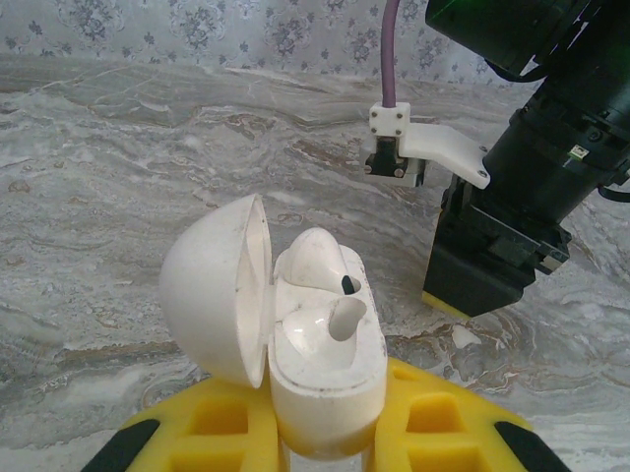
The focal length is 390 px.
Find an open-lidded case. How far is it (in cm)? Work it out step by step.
Location: (302, 319)
Edge pixels: (188, 229), (383, 404)
Size in the image = sqrt((383 - 188)^2 + (404 - 229)^2) = 262 px
True size ≈ 4.5 cm
Depth = focal length * true size / size in the image = 390 * 4.5 / 262 = 6.7 cm
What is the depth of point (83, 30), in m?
0.439
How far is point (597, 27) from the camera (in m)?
0.174
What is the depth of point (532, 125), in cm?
19.6
